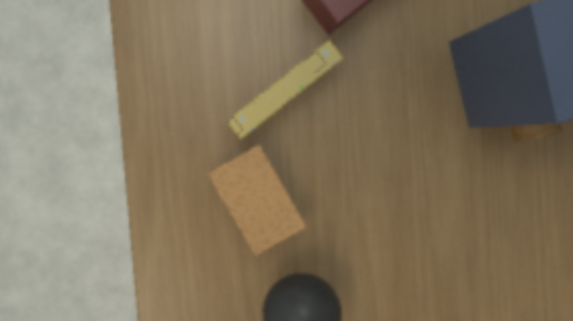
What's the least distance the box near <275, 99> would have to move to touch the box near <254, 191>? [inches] About 0.3 inches.
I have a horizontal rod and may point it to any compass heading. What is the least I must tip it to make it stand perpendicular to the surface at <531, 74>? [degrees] About 0°.
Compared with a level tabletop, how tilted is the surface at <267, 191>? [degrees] About 0°.
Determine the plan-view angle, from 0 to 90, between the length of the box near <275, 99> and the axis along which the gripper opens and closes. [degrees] About 37°.
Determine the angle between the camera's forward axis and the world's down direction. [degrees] About 6°.
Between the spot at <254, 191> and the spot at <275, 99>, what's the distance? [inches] About 2.0 inches.
